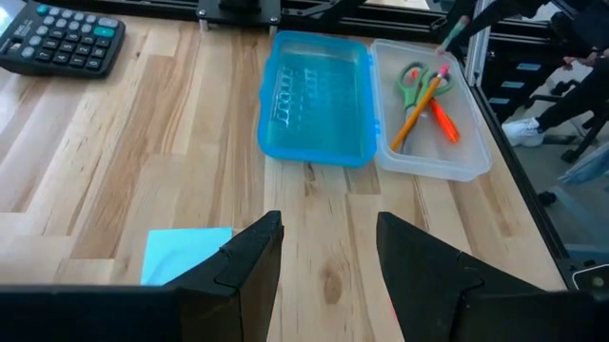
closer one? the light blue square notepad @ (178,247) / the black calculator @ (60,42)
The light blue square notepad
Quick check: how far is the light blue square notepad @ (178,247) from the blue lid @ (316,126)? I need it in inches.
8.4in
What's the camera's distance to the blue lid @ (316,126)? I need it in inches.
15.5in
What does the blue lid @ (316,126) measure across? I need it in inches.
5.6in
